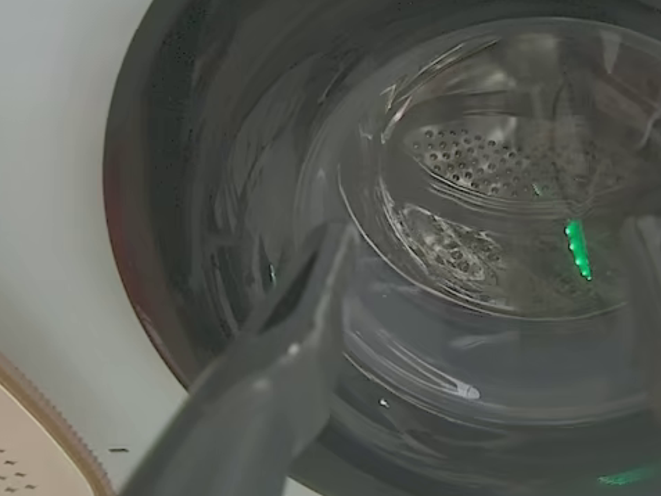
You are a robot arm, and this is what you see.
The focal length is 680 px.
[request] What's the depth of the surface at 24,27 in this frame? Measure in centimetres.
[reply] It's 42.0 centimetres away.
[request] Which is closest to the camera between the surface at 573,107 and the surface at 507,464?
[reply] The surface at 573,107, by the look of it.
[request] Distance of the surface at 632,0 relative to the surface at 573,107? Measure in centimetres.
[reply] They're about 10.3 centimetres apart.
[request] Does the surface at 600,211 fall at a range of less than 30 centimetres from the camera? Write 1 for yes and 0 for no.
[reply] 0
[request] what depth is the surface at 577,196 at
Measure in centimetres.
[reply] Looks like 44.4 centimetres.
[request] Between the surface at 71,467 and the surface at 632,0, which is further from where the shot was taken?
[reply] The surface at 71,467 is more distant.
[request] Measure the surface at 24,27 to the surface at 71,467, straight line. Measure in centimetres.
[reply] That's roughly 30.6 centimetres.
